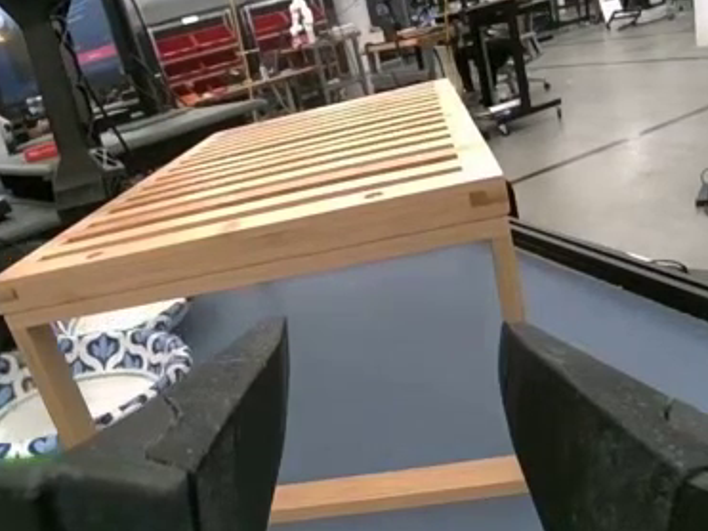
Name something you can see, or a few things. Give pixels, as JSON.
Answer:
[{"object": "shelf", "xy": [275, 180]}]

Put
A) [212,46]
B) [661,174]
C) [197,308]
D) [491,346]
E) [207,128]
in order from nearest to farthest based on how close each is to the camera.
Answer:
1. [491,346]
2. [197,308]
3. [207,128]
4. [661,174]
5. [212,46]

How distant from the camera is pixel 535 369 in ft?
0.295

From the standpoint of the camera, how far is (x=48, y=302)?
0.971ft

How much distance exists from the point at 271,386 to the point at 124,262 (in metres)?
0.217

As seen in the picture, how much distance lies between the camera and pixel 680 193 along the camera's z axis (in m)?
3.374

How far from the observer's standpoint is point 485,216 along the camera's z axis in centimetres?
26.1

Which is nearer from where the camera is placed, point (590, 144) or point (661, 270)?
point (661, 270)

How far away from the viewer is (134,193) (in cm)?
43.6

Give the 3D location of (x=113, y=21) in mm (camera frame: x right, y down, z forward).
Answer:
(-457, -463, 1148)

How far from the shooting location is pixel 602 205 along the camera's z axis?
349.6 centimetres

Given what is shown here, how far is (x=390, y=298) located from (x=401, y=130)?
8.10 inches

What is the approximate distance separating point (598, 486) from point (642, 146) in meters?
4.657

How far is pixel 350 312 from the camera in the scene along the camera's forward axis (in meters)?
0.568

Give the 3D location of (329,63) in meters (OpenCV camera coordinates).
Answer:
(-0.224, -1.834, 5.576)

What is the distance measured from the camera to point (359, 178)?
1.008 ft

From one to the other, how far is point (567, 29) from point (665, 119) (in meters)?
2.394

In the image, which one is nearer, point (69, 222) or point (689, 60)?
point (69, 222)
